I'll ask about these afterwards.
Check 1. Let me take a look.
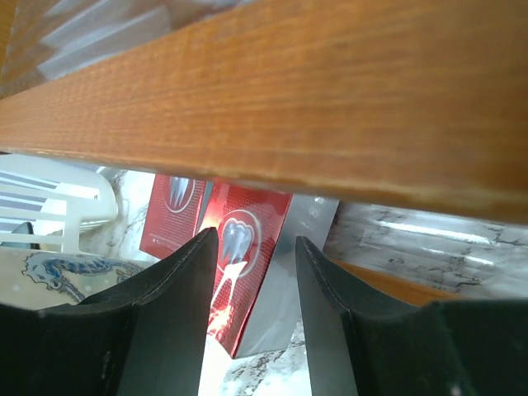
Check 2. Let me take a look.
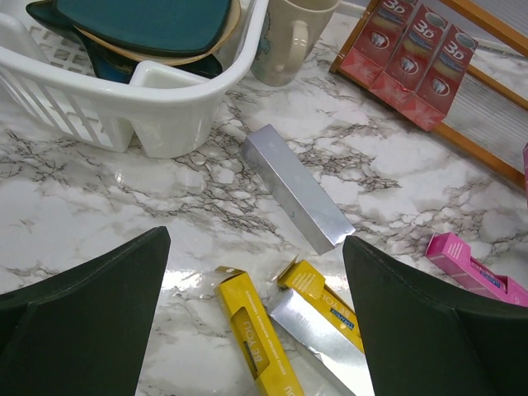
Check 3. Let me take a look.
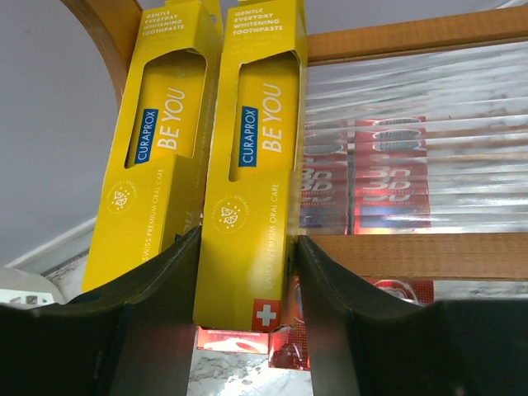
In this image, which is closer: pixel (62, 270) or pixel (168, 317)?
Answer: pixel (168, 317)
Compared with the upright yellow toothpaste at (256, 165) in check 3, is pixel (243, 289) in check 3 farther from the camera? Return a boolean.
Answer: False
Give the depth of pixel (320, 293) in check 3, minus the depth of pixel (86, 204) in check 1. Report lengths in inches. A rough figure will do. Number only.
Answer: -10
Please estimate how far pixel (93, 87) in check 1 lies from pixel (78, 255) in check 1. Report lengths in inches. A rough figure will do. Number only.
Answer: 9
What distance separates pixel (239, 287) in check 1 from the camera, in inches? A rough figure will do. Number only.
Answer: 6
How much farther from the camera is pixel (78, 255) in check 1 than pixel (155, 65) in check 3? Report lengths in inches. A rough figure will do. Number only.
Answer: 3
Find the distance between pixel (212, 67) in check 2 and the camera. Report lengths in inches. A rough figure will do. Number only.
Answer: 15
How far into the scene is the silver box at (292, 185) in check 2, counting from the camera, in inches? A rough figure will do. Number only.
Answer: 15
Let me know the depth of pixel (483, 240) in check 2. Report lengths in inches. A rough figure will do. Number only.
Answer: 19
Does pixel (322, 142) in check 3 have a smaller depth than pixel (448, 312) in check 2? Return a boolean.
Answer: False
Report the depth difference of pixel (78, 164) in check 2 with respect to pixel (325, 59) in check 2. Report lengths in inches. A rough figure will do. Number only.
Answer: -6
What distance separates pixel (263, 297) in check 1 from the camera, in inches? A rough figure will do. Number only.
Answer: 6
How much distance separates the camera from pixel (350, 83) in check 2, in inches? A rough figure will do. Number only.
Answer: 20
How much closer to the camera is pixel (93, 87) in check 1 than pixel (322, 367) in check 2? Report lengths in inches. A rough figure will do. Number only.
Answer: 11
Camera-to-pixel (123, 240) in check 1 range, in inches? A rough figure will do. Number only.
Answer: 15
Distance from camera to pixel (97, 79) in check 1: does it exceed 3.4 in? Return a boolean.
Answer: False
